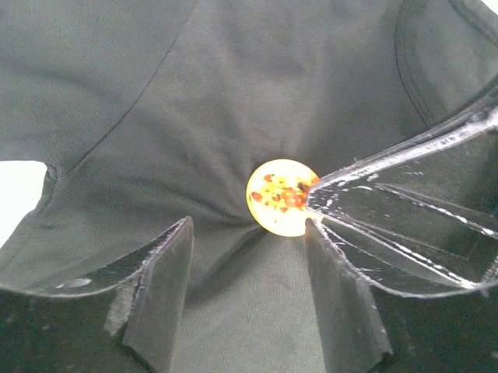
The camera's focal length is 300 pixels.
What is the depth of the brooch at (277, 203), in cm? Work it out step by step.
Physical size ≈ 4.2 cm
Endpoints: (272, 232), (287, 159)
Apparent size = sqrt((287 - 272)^2 + (232 - 159)^2) = 75 px
Distance from the camera = focal length * physical size / apparent size = 300 * 4.2 / 75 = 16.8 cm
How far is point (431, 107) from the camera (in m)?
0.187
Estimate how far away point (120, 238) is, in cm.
15.7
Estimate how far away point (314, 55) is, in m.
0.168
